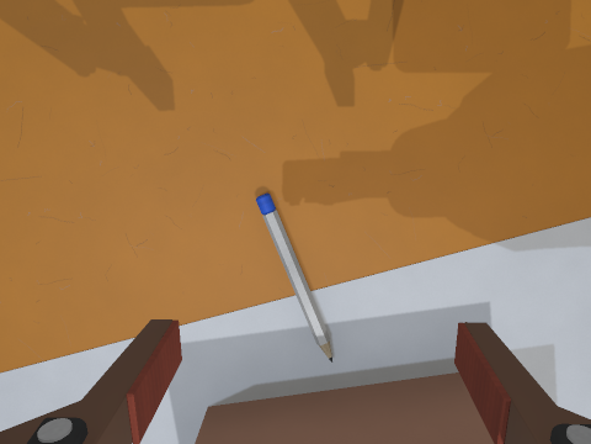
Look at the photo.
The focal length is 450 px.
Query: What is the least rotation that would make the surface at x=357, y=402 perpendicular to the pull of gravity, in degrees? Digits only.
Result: 90
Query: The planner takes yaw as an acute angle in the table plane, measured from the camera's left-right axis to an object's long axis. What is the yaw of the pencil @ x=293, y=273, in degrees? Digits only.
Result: 68
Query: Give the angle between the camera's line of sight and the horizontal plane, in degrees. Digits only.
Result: 82
